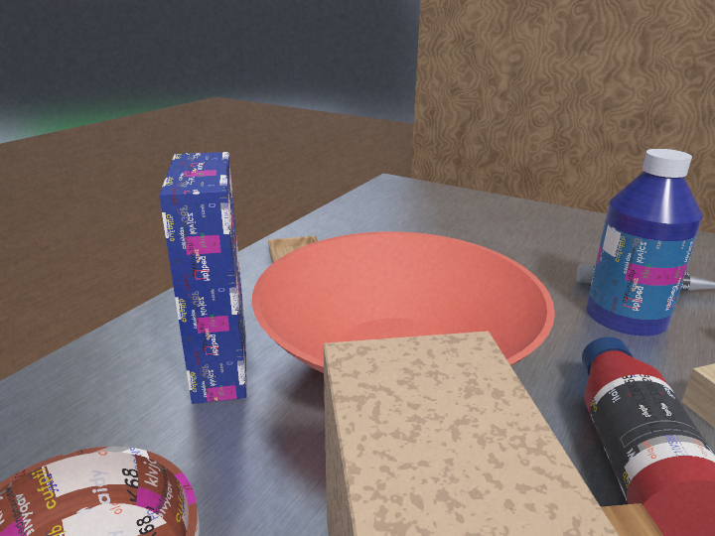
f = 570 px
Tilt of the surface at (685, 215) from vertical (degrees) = 35
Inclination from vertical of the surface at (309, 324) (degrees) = 49
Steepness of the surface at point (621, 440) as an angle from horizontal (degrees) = 65
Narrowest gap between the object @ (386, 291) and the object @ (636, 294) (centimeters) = 6.9
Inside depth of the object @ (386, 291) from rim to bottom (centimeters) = 5.1
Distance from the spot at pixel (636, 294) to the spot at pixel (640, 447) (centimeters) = 18.0
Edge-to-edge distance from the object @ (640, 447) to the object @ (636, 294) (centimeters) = 7.2
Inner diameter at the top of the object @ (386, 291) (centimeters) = 19.7
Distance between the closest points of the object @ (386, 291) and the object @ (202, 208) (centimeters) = 0.8
